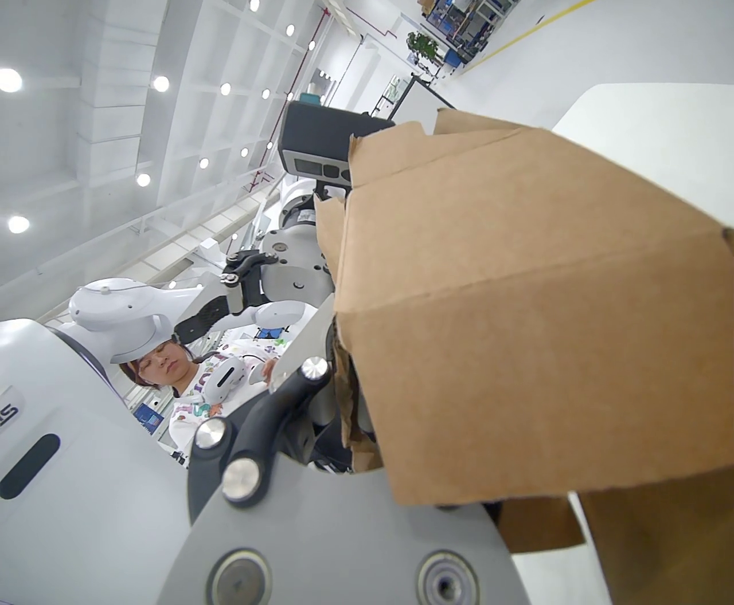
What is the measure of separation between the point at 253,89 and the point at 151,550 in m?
6.086

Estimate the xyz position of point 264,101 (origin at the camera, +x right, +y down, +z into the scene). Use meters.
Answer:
(-1.882, -3.440, 5.003)

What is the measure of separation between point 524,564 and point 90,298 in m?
0.624

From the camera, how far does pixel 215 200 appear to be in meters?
5.263

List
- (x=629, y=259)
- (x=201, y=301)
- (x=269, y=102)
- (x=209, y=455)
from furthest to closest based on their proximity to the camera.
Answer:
(x=269, y=102) > (x=201, y=301) > (x=209, y=455) > (x=629, y=259)

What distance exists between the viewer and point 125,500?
296mm

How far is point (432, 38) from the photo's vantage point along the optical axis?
2682 mm

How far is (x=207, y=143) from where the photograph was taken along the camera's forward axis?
454.9cm

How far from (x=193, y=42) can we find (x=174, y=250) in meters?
3.076

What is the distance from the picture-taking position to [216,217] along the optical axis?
5245mm

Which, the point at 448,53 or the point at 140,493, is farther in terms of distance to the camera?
the point at 448,53

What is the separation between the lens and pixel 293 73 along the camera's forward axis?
5112 millimetres

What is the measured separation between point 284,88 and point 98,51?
314.6 cm

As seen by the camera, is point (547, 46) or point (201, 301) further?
point (547, 46)

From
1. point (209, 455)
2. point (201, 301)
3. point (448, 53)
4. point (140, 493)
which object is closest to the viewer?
point (209, 455)

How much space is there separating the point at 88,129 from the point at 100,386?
4682 millimetres

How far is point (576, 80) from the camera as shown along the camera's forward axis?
1084 mm

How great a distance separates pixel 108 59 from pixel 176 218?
7.759ft

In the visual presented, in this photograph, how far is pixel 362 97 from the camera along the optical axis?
4.486 metres

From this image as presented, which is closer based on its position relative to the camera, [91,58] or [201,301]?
[201,301]

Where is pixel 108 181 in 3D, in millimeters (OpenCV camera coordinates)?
(-3583, -1426, 3565)

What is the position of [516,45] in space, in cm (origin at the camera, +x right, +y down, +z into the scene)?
(108.3, -168.9, 181.3)

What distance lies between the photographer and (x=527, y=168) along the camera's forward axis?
0.063 meters
